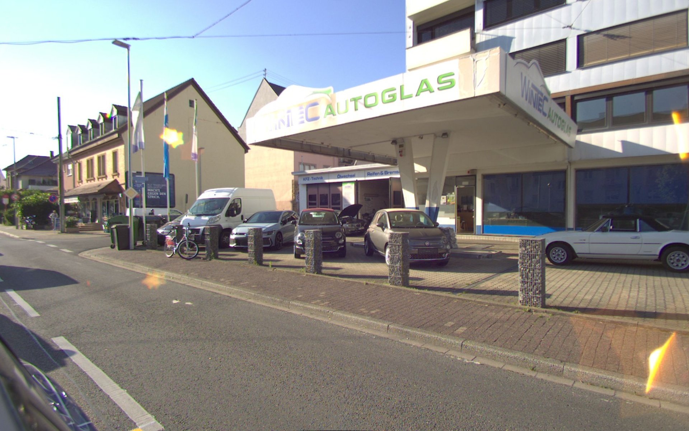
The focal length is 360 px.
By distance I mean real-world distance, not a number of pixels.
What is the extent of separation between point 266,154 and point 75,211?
21.1 metres

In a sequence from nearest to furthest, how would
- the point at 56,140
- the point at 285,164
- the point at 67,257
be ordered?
the point at 67,257 < the point at 56,140 < the point at 285,164

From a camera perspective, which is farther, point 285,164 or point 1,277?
point 285,164

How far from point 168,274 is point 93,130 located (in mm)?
32311

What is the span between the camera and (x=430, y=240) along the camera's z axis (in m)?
8.88

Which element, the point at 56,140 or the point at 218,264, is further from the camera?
the point at 56,140

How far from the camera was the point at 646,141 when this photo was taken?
12455mm

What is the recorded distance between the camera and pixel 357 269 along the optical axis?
359 inches

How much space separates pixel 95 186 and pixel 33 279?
26799mm

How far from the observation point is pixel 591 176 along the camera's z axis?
558 inches

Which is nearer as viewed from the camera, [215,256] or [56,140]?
[215,256]

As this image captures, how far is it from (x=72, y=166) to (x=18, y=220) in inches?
286

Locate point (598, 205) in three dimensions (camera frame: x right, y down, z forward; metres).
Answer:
(10.16, -0.33, 14.00)

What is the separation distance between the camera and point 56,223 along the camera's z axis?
28057 millimetres

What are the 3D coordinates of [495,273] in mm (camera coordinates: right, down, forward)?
(3548, 1307, 8124)

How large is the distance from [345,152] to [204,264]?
25.4 ft

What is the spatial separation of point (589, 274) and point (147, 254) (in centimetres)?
1385

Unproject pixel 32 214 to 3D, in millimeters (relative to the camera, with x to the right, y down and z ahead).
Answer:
(-29736, -4, 34706)

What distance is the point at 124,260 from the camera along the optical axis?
11.6 m

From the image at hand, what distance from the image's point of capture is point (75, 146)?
128 ft

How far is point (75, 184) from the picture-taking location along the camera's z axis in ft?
123

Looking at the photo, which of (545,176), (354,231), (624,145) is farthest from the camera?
(354,231)

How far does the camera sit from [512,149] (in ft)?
50.2
